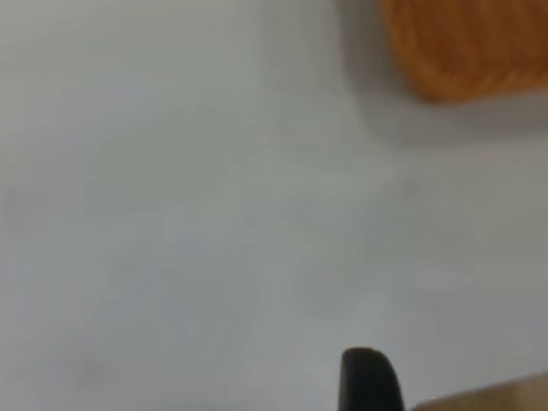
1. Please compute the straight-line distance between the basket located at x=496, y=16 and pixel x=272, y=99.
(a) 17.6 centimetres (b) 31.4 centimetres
a
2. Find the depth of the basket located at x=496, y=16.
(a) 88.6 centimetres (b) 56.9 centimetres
b
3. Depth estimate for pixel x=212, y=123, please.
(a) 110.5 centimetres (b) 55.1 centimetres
b
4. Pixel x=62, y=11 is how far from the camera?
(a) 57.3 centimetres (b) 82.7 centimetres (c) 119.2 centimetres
a
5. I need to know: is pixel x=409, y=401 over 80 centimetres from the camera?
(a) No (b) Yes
a
